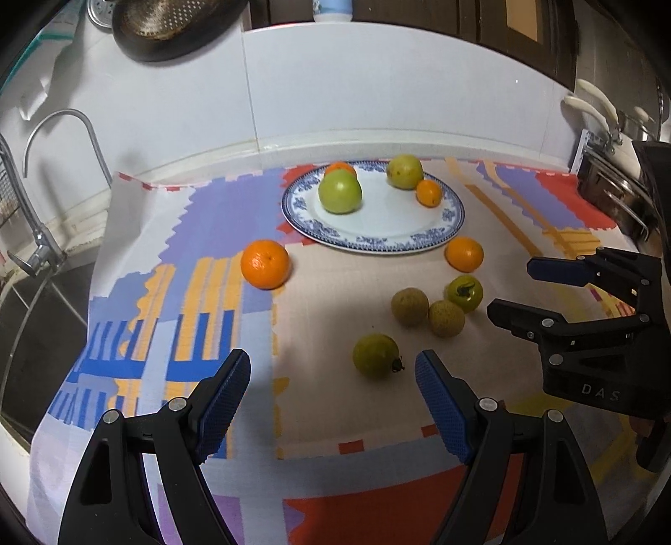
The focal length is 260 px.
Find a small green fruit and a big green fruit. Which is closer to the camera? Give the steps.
Small green fruit: at (375, 356), depth ≈ 14.3 cm
Big green fruit: at (339, 192), depth ≈ 25.2 cm
Compare the depths: 14.3 < 25.2
Closer: small green fruit
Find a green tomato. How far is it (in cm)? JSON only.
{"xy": [464, 294], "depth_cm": 16.9}
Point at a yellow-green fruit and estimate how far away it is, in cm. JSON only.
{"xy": [405, 172], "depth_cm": 28.8}
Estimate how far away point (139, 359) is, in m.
0.16
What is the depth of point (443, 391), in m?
0.08
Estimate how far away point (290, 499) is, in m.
0.10
